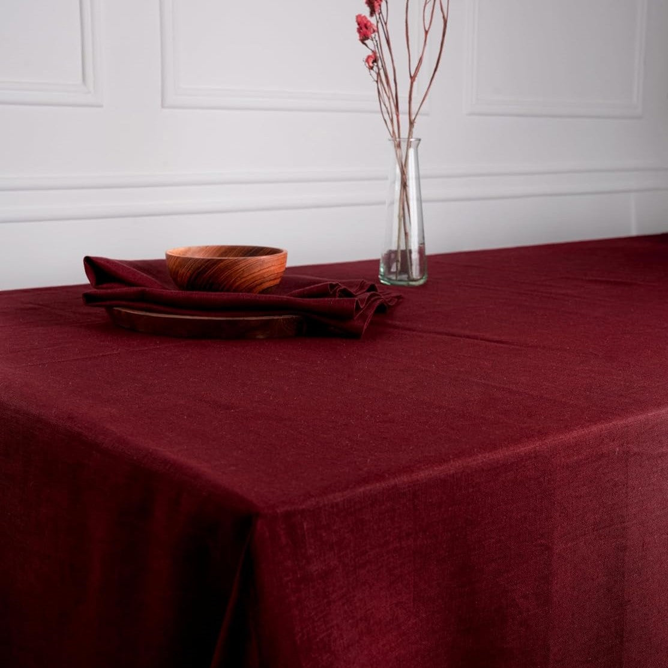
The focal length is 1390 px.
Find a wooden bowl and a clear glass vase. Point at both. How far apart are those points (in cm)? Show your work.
Wooden bowl: pixel (226, 267), depth ~ 145.7 cm
Clear glass vase: pixel (403, 219), depth ~ 170.5 cm
Offset across the image ~ 21.0 cm
Depth offset = 170.5 - 145.7 = 24.8 cm
Distance = sqrt(offset across the image**2 + depth offset**2) = sqrt(21.0**2 + 24.8**2) = 32.5 cm
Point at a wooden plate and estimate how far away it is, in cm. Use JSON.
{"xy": [207, 324], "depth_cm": 138.9}
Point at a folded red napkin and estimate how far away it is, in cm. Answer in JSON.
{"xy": [278, 299], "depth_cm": 140.5}
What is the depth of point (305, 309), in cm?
140.3
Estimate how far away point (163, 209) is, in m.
2.01
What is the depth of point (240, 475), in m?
1.01
